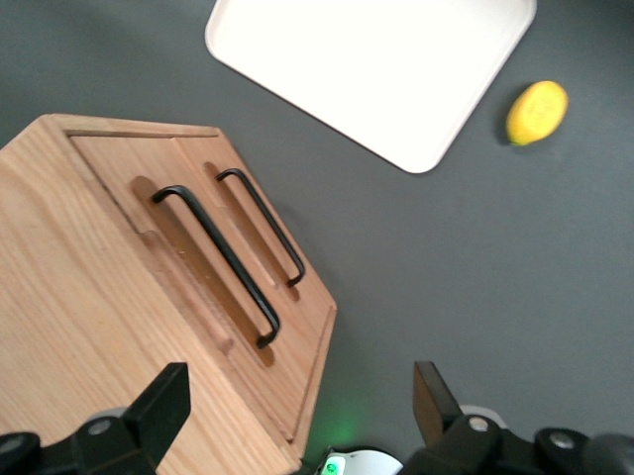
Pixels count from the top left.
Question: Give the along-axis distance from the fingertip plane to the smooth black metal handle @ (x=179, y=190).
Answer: About 17.9 cm

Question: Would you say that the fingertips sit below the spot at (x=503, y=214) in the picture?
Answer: Yes

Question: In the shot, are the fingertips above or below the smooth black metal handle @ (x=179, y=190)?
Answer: Below

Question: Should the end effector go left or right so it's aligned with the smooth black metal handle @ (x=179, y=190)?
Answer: Left

